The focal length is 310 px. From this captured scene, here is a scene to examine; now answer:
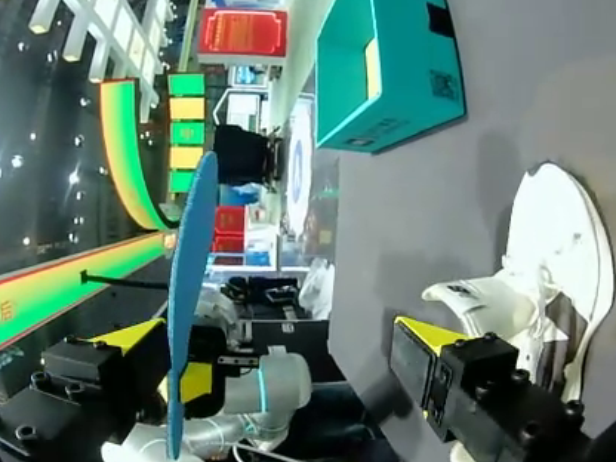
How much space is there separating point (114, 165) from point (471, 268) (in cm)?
812.6

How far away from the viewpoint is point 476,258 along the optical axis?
38.0cm

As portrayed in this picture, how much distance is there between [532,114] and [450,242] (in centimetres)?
22.4

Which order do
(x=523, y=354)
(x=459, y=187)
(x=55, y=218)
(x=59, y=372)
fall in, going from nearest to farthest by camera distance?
(x=59, y=372), (x=523, y=354), (x=459, y=187), (x=55, y=218)

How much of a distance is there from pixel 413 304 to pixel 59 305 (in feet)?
23.789

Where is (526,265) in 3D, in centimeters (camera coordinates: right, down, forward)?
(18.0, 3.1, 21.1)

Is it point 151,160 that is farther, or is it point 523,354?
point 151,160

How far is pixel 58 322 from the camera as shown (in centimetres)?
507.4

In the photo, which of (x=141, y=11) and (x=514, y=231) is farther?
(x=141, y=11)

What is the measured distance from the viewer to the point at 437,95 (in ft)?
1.226

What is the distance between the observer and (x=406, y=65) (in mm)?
360

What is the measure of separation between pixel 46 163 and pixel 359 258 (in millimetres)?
6575

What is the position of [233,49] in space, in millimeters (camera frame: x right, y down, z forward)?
(-1704, -4278, 6388)

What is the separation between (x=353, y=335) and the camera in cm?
82.0

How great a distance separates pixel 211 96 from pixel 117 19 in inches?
131.71

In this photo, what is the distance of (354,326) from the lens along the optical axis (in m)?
0.814

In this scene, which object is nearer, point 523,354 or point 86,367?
point 86,367

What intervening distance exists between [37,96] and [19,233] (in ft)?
8.639

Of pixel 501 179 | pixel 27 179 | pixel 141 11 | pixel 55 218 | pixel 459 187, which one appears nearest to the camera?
pixel 501 179

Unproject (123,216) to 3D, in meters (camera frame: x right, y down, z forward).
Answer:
(-4.923, -0.326, 7.402)

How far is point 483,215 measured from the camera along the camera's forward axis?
1.203 feet

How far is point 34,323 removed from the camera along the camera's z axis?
418.7cm

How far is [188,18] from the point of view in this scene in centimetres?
647.7
